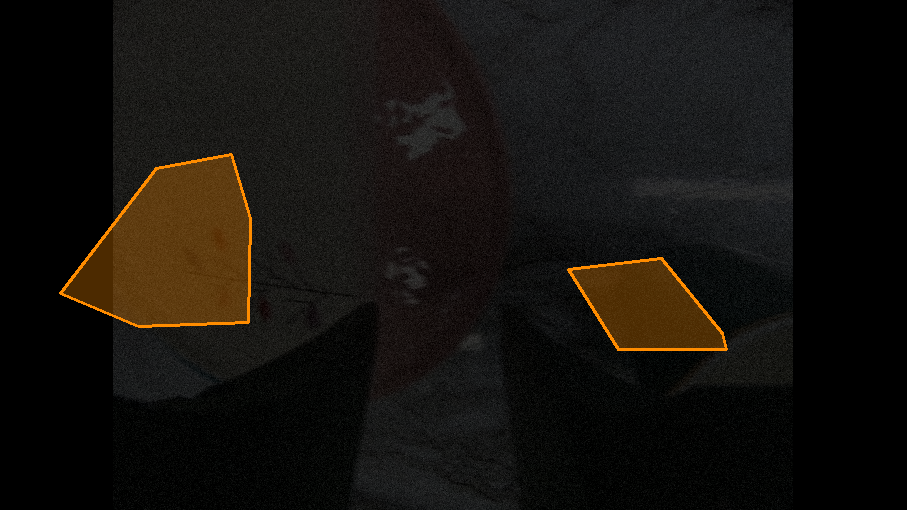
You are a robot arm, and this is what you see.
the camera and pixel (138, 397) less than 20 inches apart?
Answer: yes
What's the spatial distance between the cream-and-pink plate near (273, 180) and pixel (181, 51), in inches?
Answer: about 2.8 inches
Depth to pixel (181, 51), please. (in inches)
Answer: about 7.5 inches
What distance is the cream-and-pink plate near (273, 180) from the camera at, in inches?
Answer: about 7.8 inches
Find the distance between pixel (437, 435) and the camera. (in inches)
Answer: about 9.3 inches
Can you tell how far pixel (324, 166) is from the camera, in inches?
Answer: about 7.5 inches
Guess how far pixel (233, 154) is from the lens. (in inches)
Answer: about 7.8 inches
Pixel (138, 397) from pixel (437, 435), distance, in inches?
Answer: about 7.6 inches
